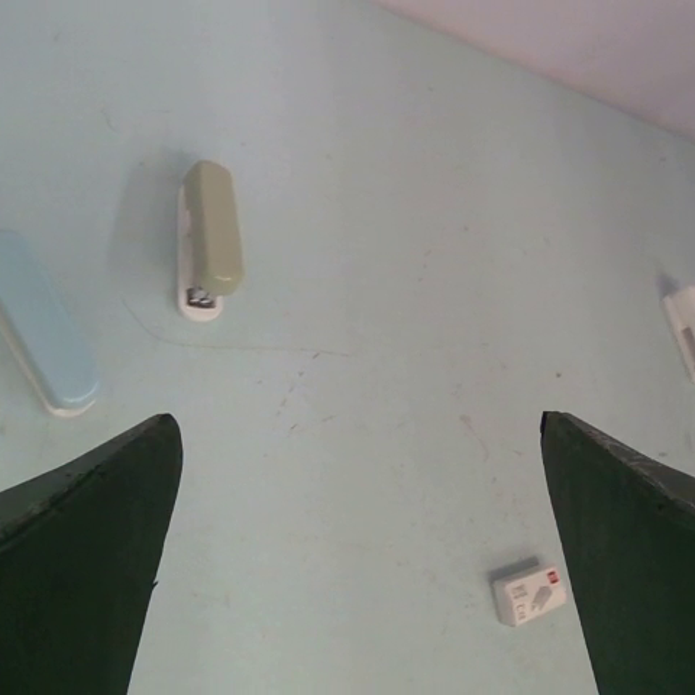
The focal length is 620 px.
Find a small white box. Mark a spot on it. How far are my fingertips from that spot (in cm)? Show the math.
Where the fingertips would meet: pixel (359, 424), depth ≈ 14.9 cm
Small white box: pixel (532, 592), depth ≈ 45.8 cm
Ahead = object depth − fingertip depth = 45.8 − 14.9 = 30.9 cm
Right of the fingertips ≈ 12.4 cm
Down from the fingertips ≈ 16.2 cm
Total distance = √(ahead² + right² + down²) = √(30.9² + 12.4² + 16.2²) = 37.0 cm
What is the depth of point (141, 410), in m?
0.388
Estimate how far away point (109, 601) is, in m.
0.106
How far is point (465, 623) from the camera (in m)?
0.445
